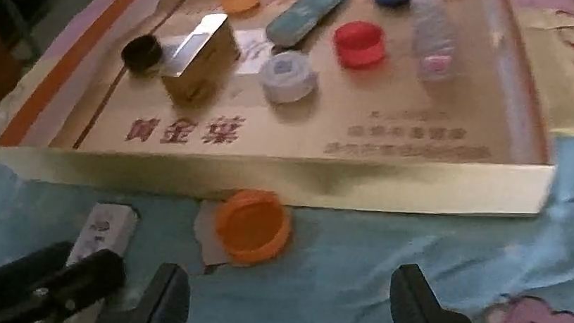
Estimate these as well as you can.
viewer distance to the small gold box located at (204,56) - 262 millimeters.
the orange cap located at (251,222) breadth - 30 millimeters.
